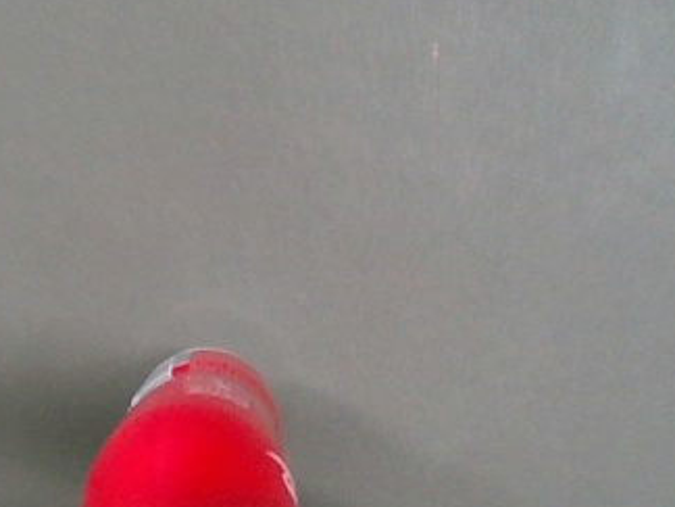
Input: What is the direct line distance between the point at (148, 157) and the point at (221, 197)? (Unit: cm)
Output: It comes to 3.3 centimeters.
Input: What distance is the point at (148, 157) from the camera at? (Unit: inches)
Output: Maybe 12.4 inches.
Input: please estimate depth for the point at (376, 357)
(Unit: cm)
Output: Depth: 32.4 centimeters.
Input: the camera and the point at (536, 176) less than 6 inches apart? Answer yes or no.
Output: No
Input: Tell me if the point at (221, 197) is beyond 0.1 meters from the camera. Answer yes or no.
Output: Yes
